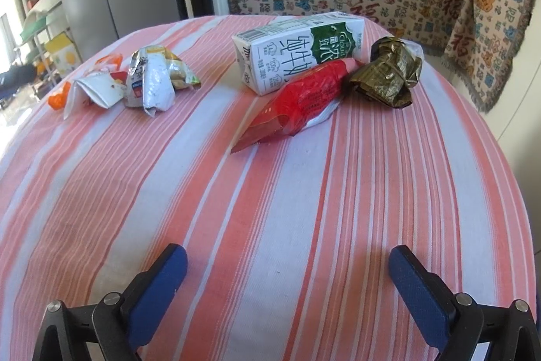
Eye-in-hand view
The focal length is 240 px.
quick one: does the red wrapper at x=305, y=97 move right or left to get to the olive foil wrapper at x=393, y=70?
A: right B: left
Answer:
A
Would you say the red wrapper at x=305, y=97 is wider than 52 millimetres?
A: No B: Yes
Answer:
A
